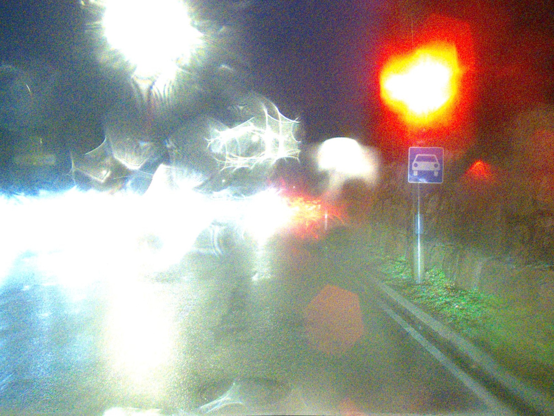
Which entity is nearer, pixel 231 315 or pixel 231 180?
pixel 231 315

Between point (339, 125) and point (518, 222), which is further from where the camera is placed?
point (339, 125)

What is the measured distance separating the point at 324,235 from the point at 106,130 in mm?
10312

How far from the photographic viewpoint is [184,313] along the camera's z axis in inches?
307

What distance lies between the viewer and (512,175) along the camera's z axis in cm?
741

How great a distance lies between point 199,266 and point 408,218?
5560 millimetres

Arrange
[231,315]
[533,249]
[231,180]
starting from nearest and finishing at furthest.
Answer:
1. [533,249]
2. [231,315]
3. [231,180]

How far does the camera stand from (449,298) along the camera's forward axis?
8.09 metres

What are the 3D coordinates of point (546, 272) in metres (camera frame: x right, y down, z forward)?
(3.05, 0.69, 6.26)

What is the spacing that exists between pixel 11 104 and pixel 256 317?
46.8ft

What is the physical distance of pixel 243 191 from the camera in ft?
232

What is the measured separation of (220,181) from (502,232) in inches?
2507

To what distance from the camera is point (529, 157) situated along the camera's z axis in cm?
701

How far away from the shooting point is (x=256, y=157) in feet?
231

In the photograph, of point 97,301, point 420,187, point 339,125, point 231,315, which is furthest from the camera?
point 339,125

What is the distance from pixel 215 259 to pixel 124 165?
2466 inches

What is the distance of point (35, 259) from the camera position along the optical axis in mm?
18777

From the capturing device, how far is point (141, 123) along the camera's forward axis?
2641cm

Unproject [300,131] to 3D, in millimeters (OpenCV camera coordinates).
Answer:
(1004, -3166, 24200)

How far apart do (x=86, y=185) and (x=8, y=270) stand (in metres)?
3.59

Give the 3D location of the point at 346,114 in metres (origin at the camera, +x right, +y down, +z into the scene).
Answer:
(3.02, -3.88, 24.21)

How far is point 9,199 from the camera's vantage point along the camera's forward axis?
1855 centimetres

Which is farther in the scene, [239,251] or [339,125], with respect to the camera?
[339,125]
